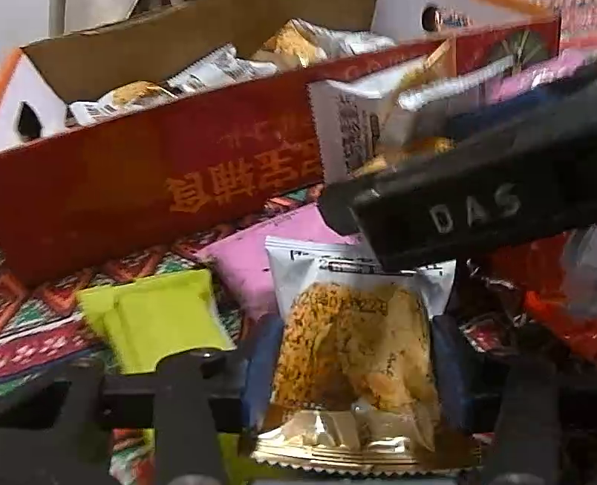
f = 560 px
Find a green packet. Give the pixel, then the depth in mm. -> (x=162, y=313), 192 millimetres
In the actual world, the spot at (x=503, y=56) is how far from the spot at (x=194, y=301)? Reply in plain English. -> Close to 204 millimetres.
The orange cardboard box at (x=184, y=180) — depth? Reply in plain English. -> 246 millimetres or so.
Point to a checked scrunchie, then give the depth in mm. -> I can't answer that: there isn't a checked scrunchie in the photo.
Let me check the distance from the spot at (x=304, y=229) to the spot at (x=38, y=266). Reply in plain English. -> 128 millimetres
